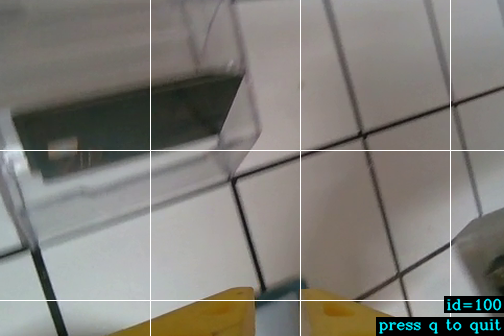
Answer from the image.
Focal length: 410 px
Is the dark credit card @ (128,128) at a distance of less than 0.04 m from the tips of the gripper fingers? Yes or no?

No.

